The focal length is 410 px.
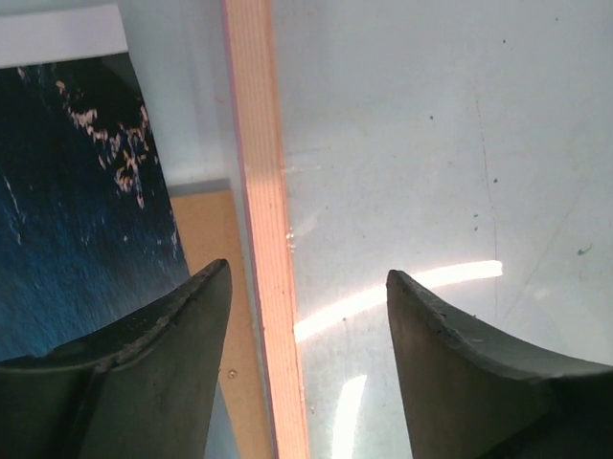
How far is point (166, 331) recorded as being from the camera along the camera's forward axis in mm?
90

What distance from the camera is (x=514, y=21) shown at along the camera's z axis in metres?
0.210

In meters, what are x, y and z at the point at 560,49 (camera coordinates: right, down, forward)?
(0.139, -0.099, 0.221)

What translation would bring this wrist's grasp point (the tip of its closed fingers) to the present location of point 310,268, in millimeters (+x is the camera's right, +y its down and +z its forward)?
(2, 2, 69)

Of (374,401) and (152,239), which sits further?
(374,401)

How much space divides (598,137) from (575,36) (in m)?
0.062

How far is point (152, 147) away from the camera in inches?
7.11

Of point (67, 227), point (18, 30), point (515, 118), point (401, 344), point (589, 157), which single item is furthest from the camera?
point (589, 157)

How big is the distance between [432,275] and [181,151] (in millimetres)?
155

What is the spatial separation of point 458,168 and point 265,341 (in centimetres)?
13.9

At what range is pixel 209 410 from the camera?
0.398 feet

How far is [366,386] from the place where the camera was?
25.1 centimetres

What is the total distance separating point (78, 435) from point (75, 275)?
5.76 inches

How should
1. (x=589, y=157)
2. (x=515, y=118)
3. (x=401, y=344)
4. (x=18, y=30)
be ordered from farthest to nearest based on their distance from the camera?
1. (x=589, y=157)
2. (x=515, y=118)
3. (x=18, y=30)
4. (x=401, y=344)

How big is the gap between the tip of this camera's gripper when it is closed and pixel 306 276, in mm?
71

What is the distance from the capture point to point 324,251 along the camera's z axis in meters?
0.218

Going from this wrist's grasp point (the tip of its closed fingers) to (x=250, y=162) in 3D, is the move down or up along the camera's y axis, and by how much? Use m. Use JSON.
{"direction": "up", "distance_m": 0.048}

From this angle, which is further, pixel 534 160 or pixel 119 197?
pixel 534 160

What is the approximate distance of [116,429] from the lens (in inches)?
2.56

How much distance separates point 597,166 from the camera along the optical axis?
0.822 feet

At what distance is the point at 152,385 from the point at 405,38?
0.187 m

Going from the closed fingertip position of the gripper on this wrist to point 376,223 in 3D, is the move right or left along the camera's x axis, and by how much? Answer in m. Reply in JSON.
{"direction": "right", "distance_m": 0.038}

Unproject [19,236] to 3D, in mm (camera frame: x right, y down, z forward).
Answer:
(-122, 3, 176)

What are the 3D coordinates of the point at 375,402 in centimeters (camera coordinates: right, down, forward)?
(4.4, 10.9, 25.7)

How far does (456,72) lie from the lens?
20.9 centimetres

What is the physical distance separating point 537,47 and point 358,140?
11.2 centimetres
